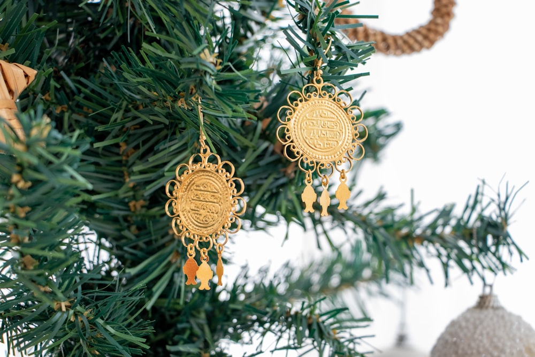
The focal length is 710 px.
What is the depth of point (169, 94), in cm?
21.5
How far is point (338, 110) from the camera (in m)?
0.240
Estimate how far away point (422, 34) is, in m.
0.290
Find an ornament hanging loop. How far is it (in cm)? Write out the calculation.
Pixel: (201, 129)
Endpoints: (198, 96), (204, 153)
Size in the image = √((204 - 198)² + (153 - 96)²) = 57 px
Real size ≈ 1.9 cm
Depth = focal length · real size / size in the image = 710 · 1.9 / 57 = 23.7 cm
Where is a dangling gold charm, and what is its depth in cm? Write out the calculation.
Pixel: (204, 207)
Endpoints: (199, 98), (202, 289)
Size in the image = √((202 - 199)² + (289 - 98)²) = 191 px
Real size ≈ 6.3 cm
Depth = focal length · real size / size in the image = 710 · 6.3 / 191 = 23.4 cm
